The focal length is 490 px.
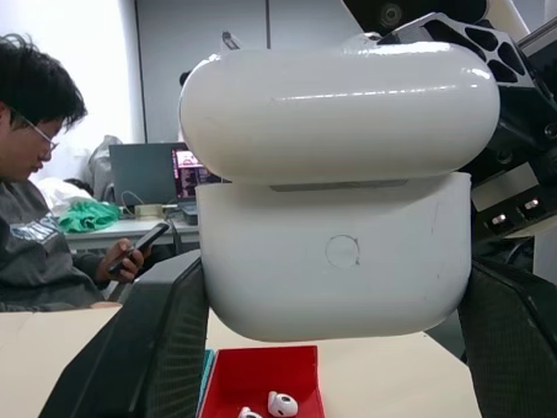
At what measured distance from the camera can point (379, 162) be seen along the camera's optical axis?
0.078 meters

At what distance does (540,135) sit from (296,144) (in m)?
0.078

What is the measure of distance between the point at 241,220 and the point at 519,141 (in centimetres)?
7.4

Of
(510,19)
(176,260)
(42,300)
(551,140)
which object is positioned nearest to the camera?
(176,260)

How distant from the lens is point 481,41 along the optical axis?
13.0cm

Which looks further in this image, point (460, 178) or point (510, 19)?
point (510, 19)

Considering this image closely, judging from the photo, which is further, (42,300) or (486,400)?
(42,300)

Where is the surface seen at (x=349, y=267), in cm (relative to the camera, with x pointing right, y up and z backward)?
(1.3, -1.1, -8.6)

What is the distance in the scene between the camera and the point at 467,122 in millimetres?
75

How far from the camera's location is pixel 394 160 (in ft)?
0.256

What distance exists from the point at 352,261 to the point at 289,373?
0.971 feet

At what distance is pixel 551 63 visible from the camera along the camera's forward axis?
5.15 inches

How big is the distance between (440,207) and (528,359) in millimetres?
31

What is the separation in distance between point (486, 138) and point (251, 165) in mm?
39

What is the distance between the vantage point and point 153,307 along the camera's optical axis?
0.073 meters

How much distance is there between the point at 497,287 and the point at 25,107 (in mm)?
990

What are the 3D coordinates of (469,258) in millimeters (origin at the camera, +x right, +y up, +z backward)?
(36, -9, -89)

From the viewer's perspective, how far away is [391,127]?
75mm

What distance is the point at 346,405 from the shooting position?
1.171 feet

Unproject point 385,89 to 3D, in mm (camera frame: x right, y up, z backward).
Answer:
(16, 18, -75)

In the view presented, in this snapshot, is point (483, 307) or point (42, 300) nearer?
point (483, 307)

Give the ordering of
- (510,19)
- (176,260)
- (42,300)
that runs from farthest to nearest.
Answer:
(42,300)
(510,19)
(176,260)

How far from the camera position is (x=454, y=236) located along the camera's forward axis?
8.6 cm
